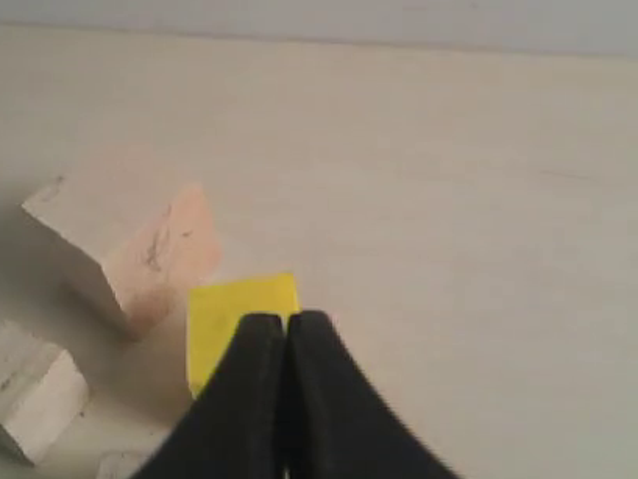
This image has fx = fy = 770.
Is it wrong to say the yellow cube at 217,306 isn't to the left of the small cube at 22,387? No.
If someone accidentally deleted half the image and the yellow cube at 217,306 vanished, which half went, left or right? Left.
